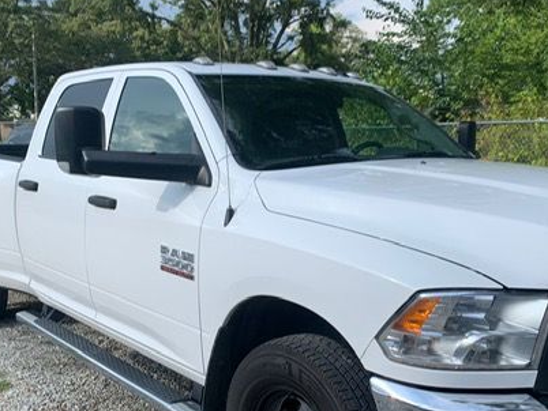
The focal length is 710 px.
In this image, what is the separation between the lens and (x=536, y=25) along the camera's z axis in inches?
877

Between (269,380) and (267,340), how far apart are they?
0.97 feet

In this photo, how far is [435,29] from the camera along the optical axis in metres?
13.4

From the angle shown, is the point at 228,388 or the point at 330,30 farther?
the point at 330,30

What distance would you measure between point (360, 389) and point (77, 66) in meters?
46.9

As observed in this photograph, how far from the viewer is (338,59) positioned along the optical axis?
41045 mm

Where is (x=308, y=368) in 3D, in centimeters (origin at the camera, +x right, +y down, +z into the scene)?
(12, 56, 239)

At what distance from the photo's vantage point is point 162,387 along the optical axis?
11.1ft

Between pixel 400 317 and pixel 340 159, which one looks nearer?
pixel 400 317

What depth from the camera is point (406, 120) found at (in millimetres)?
4137

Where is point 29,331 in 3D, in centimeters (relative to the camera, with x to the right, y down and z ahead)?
(-194, 100, 566)

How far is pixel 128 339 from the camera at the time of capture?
3.65m

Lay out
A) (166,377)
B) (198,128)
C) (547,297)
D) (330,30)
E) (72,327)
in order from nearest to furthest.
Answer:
(547,297) → (198,128) → (166,377) → (72,327) → (330,30)

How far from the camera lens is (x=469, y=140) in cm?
442

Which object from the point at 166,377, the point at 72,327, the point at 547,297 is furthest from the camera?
the point at 72,327

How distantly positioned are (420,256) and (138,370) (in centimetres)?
196

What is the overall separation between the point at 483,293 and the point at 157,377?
2.94m

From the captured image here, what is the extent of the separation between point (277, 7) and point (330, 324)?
36527mm

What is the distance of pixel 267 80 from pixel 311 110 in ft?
1.00

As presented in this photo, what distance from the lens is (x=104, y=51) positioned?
46.9 m

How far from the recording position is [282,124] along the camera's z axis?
3.44m

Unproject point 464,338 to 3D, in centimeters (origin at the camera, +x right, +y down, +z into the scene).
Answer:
(58, 40, 210)

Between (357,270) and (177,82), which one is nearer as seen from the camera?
(357,270)
